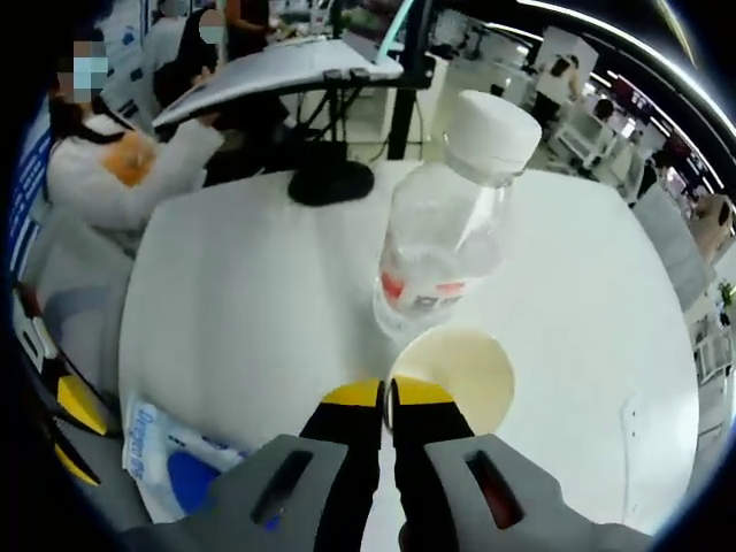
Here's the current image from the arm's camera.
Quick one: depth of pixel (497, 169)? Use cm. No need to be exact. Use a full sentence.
Looking through the camera, pixel (497, 169) is about 7 centimeters away.

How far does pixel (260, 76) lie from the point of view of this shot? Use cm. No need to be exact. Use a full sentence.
The distance between the lens and pixel (260, 76) is 16 centimeters.

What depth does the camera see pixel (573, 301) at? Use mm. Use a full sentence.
In camera coordinates, pixel (573, 301) has a depth of 229 millimeters.

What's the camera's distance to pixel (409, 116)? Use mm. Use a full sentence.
Seen from the camera, pixel (409, 116) lies at a depth of 366 millimeters.

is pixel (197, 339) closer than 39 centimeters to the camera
yes

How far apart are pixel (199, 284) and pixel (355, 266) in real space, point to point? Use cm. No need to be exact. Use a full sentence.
The distance from pixel (199, 284) to pixel (355, 266) is 16 centimeters.

